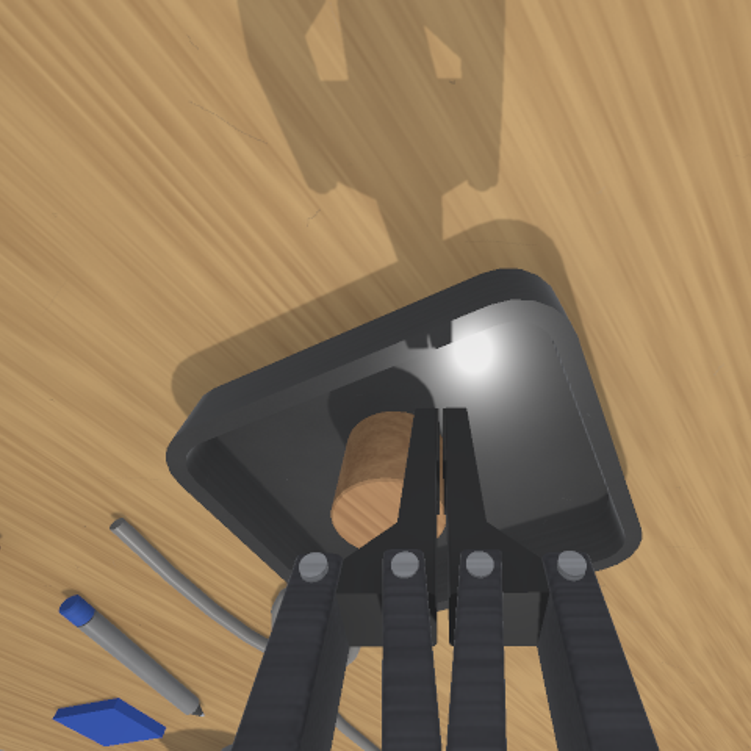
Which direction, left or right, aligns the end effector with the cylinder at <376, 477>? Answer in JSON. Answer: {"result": "left"}
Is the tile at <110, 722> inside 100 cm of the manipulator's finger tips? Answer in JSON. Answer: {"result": true}
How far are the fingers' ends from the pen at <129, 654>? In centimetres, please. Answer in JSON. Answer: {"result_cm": 27.9}
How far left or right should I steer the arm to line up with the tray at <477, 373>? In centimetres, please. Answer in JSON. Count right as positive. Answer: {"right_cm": 1.4}
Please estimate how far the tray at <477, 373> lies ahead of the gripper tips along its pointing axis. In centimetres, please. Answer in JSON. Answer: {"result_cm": 5.0}
